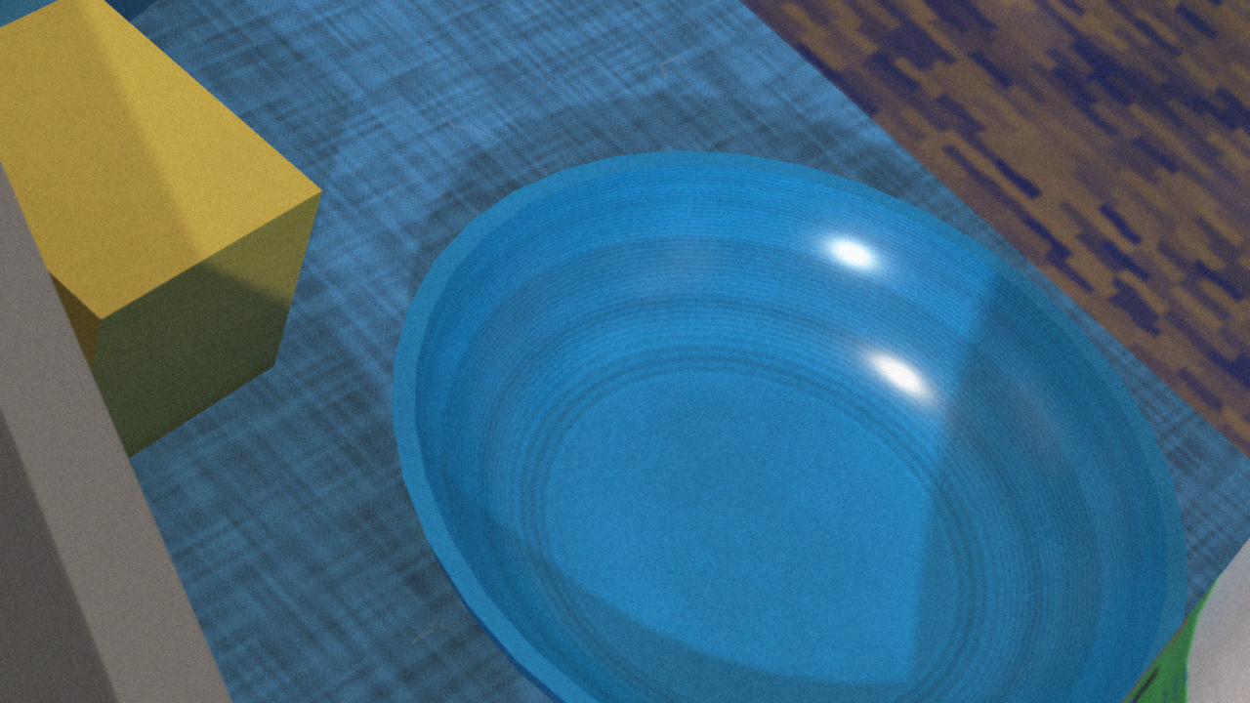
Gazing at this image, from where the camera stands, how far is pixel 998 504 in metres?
0.37

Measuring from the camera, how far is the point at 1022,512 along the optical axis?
0.37m

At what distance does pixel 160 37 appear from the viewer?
0.40 meters

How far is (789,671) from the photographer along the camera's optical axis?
0.34m

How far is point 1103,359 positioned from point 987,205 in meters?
1.51

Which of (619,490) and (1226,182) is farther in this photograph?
(1226,182)

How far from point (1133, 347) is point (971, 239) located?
1460 millimetres

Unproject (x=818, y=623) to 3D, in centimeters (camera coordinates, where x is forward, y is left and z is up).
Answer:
(35.1, -2.7, -3.8)

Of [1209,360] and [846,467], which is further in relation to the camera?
[1209,360]

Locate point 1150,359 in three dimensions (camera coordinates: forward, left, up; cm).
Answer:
(180.4, -37.4, -0.6)

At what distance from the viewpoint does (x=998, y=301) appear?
1.241 ft

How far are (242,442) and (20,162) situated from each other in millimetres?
52

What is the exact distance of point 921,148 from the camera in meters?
1.88

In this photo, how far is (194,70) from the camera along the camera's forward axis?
0.39 m

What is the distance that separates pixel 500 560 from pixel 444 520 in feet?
0.05

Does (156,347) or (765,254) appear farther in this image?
(765,254)

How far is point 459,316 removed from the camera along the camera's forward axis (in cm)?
35.0
